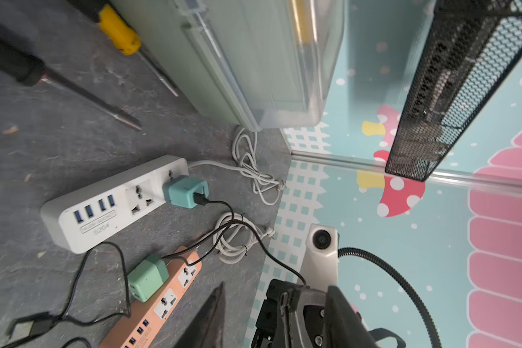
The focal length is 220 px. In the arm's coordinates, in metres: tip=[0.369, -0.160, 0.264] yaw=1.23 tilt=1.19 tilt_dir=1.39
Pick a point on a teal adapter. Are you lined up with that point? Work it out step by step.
Teal adapter: at (183, 192)
Spot straight below the gripper: (0, 206)
Error right in the picture ≈ 0.131 m
Error up in the picture ≈ -0.027 m (as if seen from straight overhead; perspective puts the point's pixel above the landing spot)
Picture right, in the arm's axes = (cos(yaw), sin(yaw)) = (cos(1.23), sin(1.23)) = (0.334, 0.942)
Picture up, in the arm's axes = (-sin(yaw), cos(yaw)) = (-0.942, 0.334)
Move = error right × picture right + error up × picture up = 0.131 × (0.334, 0.942) + (-0.027) × (-0.942, 0.334) = (0.069, 0.114) m
New position = tip + move = (0.369, -0.160) + (0.069, 0.114) = (0.438, -0.046) m
Distance to move = √(0.069² + 0.114²) = 0.133 m
Lined up (within 0.02 m)? 0.133 ≥ 0.02, so no
